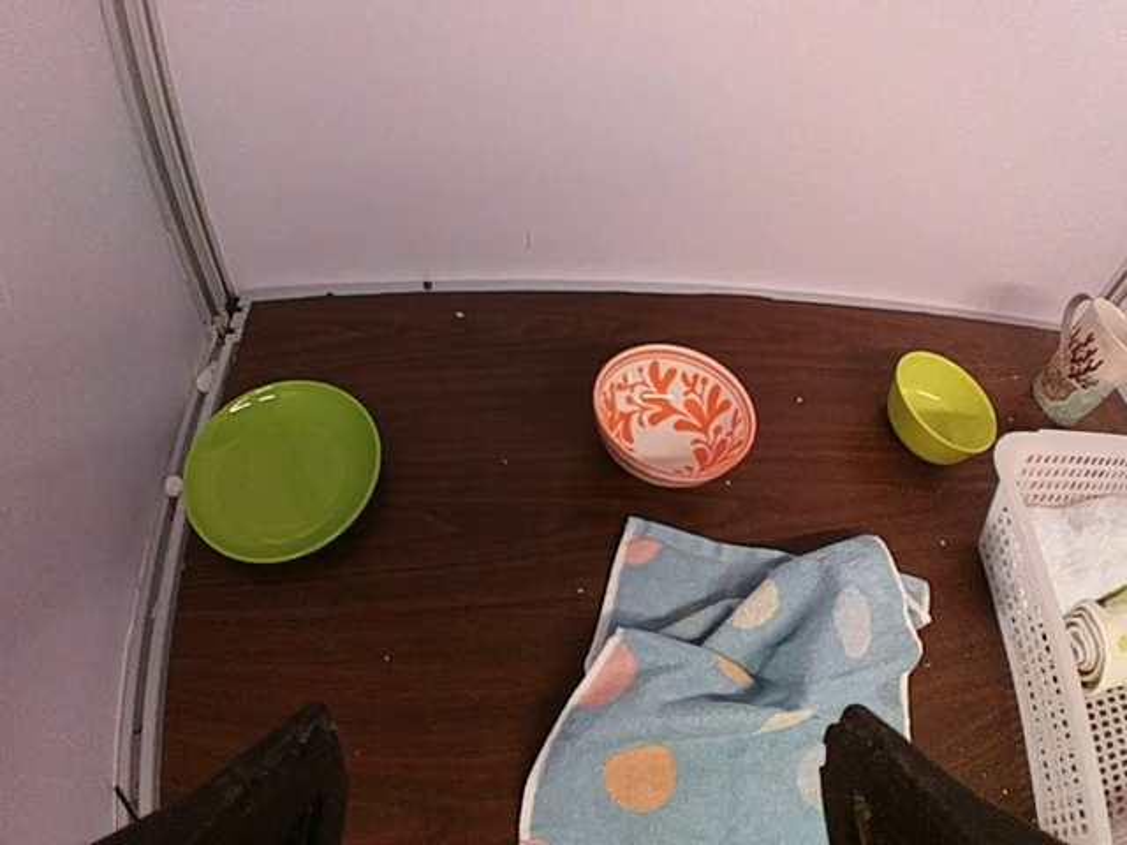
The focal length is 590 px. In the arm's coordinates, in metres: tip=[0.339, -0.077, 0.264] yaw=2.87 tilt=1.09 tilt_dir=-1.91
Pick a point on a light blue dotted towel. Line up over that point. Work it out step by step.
Light blue dotted towel: at (733, 650)
Going straight down, the gripper lands at: (526, 805)
Gap right in the picture ≈ 0.120 m
Gap up in the picture ≈ 0.092 m
Picture right, in the arm's axes = (cos(yaw), sin(yaw)) = (cos(2.87), sin(2.87)) = (-0.963, 0.268)
Picture up, in the arm's axes = (-sin(yaw), cos(yaw)) = (-0.268, -0.963)
Move = gap right × picture right + gap up × picture up = 0.120 × (-0.963, 0.268) + 0.092 × (-0.268, -0.963) = (-0.140, -0.056) m
Target = tip + move = (0.339, -0.077) + (-0.140, -0.056) = (0.199, -0.133) m
Length of the move = √((-0.140)² + (-0.056)²) = 0.151 m
Lined up before moving (within 0.02 m)? 0.151 ≥ 0.02, so no
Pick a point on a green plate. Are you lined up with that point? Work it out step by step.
Green plate: at (284, 465)
Going straight down, the gripper lands at: (526, 805)
Gap right in the picture ≈ -0.189 m
Gap up in the picture ≈ 0.210 m
Picture right, in the arm's axes = (cos(yaw), sin(yaw)) = (cos(2.87), sin(2.87)) = (-0.963, 0.268)
Picture up, in the arm's axes = (-sin(yaw), cos(yaw)) = (-0.268, -0.963)
Move = gap right × picture right + gap up × picture up = -0.189 × (-0.963, 0.268) + 0.210 × (-0.268, -0.963) = (0.126, -0.253) m
Target = tip + move = (0.339, -0.077) + (0.126, -0.253) = (0.465, -0.330) m
Length of the move = √(0.126² + (-0.253)²) = 0.283 m
Lined up (within 0.02 m)? 0.283 ≥ 0.02, so no
